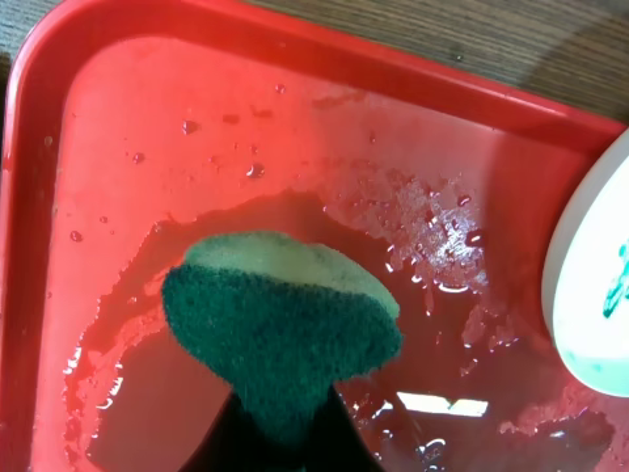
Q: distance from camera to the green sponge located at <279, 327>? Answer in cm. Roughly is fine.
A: Approx. 7 centimeters.
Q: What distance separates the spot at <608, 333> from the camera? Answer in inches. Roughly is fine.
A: Approx. 10 inches.
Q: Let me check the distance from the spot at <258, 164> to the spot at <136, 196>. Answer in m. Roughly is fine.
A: Approx. 0.05 meters.
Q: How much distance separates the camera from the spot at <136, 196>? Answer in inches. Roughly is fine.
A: Approx. 6 inches.
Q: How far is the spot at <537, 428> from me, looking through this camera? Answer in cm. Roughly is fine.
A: Approx. 27 centimeters.
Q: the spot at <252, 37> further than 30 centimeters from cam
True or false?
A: False.
